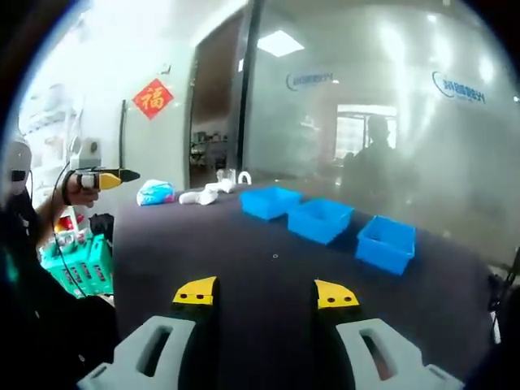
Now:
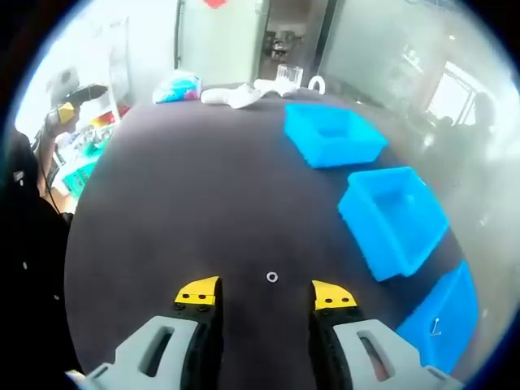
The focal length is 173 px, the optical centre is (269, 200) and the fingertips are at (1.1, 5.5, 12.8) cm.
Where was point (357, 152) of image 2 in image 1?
[286, 202]
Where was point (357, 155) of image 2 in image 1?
[287, 204]
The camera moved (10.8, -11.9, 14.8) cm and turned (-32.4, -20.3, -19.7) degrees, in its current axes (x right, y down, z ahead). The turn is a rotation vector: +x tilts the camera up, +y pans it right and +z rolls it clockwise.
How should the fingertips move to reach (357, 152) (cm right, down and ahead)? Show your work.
Match in image 1: (286, 202)
Lens distortion: too large to triangulate
Depth: about 24.2 cm
Right of the camera: about 14.0 cm
Down from the camera: about -7.6 cm
From the fingertips = (right, down, depth) - fingertips = (14.0, -7.6, 24.2) - (1.1, 5.5, 12.8) = (12.9, -13.1, 11.4) cm
If I closed now, would that point be between the fingertips? no
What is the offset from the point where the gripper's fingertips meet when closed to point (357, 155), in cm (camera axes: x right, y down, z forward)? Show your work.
Match in image 1: (287, 204)
Lens distortion: too large to triangulate
Depth: about 24.8 cm
Right of the camera: about 14.2 cm
Down from the camera: about -7.2 cm
From the fingertips = (right, down, depth) - fingertips = (14.2, -7.2, 24.8) - (1.1, 5.5, 12.8) = (13.1, -12.7, 12.0) cm
If I closed now, would that point be between the fingertips? no
